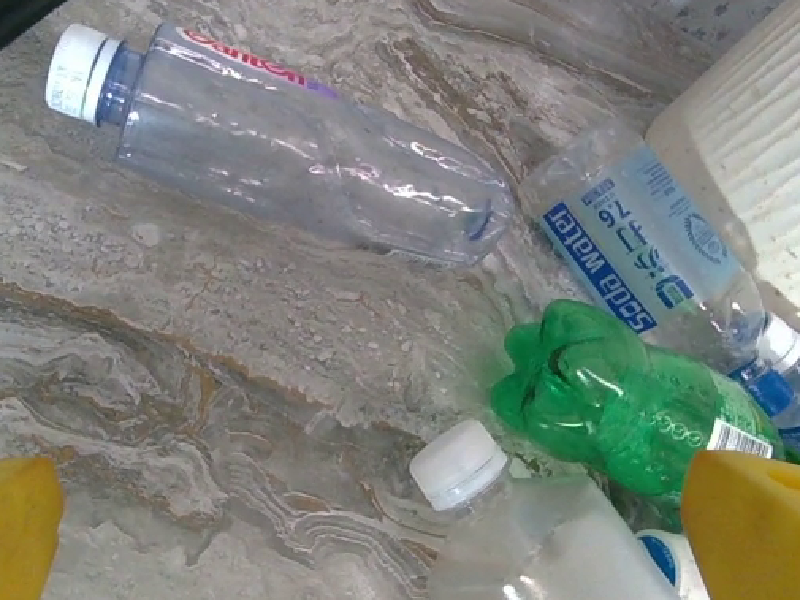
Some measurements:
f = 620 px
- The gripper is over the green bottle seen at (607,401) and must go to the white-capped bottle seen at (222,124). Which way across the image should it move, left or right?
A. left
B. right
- A
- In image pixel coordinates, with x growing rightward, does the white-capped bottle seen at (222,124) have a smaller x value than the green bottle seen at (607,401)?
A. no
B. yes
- B
